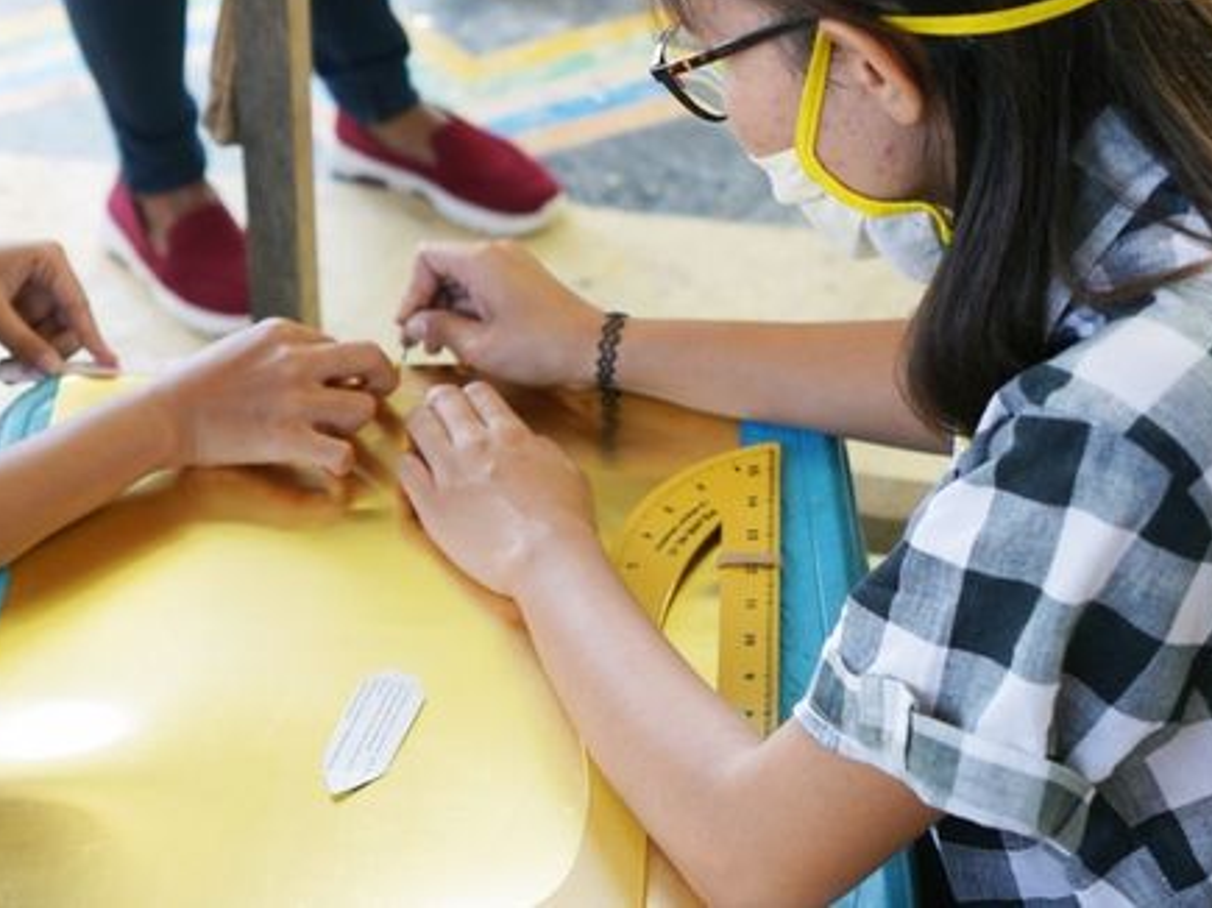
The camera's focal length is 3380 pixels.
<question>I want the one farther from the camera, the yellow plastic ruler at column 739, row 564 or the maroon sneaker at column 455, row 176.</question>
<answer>The maroon sneaker.</answer>
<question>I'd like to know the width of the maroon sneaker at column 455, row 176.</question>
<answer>8.3 centimeters.</answer>
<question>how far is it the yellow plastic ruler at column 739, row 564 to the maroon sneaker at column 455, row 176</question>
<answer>125.8 centimeters.</answer>
